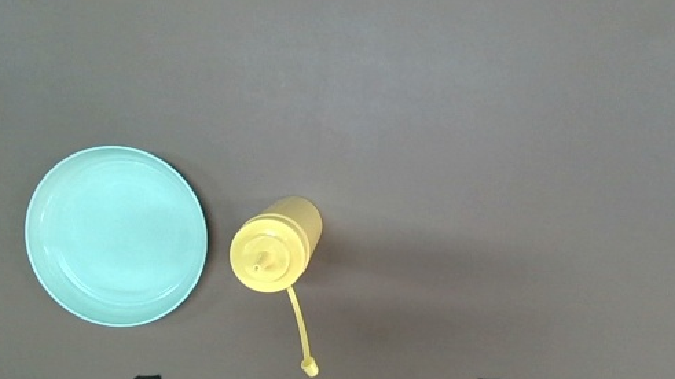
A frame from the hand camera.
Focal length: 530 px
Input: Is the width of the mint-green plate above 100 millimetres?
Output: Yes.
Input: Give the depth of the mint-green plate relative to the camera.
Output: 587 millimetres.
